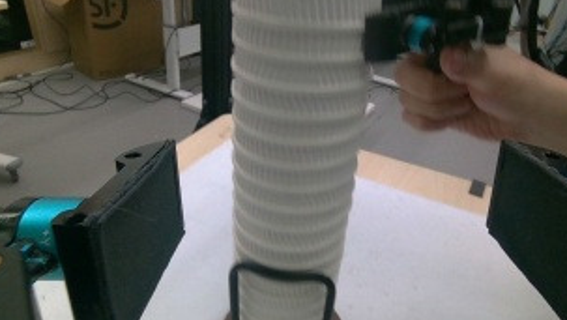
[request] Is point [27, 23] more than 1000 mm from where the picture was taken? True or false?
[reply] True
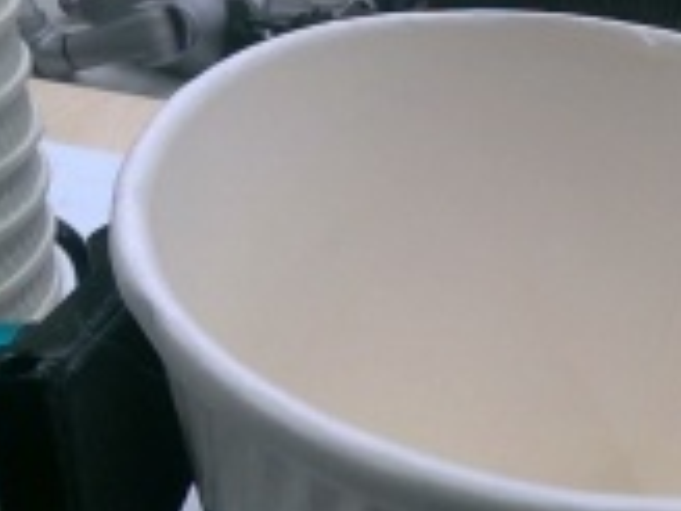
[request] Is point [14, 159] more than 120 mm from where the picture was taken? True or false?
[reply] True
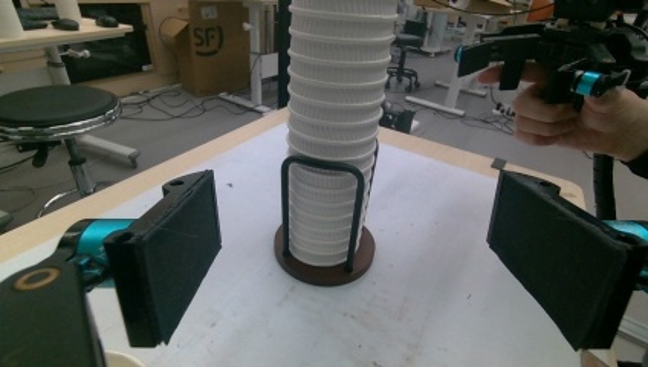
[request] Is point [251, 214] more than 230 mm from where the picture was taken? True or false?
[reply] True
